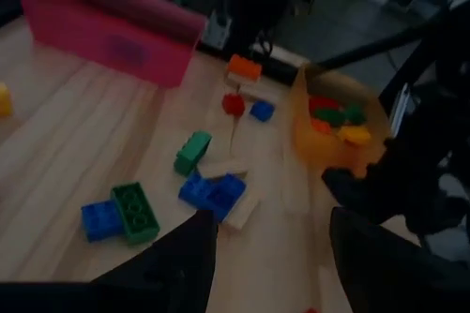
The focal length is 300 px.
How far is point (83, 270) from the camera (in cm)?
28.2
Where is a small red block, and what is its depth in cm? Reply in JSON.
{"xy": [234, 106], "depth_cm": 52.7}
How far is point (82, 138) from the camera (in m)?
0.382
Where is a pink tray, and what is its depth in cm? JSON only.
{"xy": [146, 48], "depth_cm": 46.7}
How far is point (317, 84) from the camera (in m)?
0.673
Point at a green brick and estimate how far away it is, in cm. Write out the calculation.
Pixel: (142, 228)
Endpoints: (122, 217), (150, 207)
Size in pixels = √((150 − 122)² + (217 − 207)²) = 30 px
Real size ≈ 3.0 cm
Distance = focal length × real size / size in pixels = 300 × 3.0 / 30 = 30.0 cm
